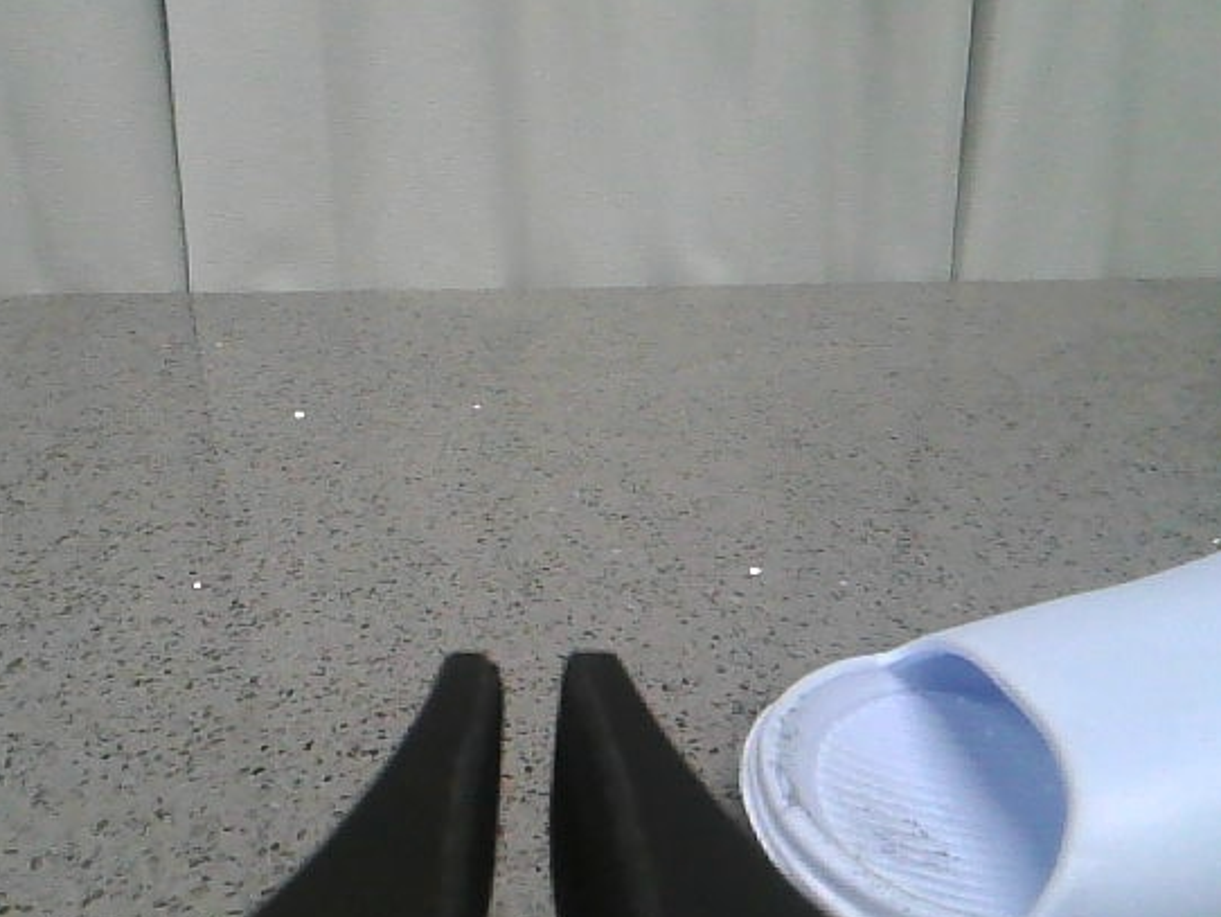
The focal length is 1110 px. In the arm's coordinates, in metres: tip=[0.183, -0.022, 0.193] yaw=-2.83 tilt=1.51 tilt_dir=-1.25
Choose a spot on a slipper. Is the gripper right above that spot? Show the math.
Slipper: pixel (1010, 798)
Where the gripper would land: below the image
Gap right in the image ≈ 0.094 m
Gap up in the image ≈ 0.077 m
Image right, in the arm's axes = (cos(yaw), sin(yaw)) = (cos(-2.83), sin(-2.83)) = (-0.952, -0.307)
Image up, in the arm's axes = (-sin(yaw), cos(yaw)) = (0.307, -0.952)
Move = gap right × image right + gap up × image up = 0.094 × (-0.952, -0.307) + 0.077 × (0.307, -0.952) = (-0.066, -0.102) m
Goal = tip + move = (0.183, -0.022) + (-0.066, -0.102) = (0.117, -0.124) m
Length of the move = √((-0.066)² + (-0.102)²) = 0.121 m
Lined up (within 0.02 m)? 0.121 ≥ 0.02, so no
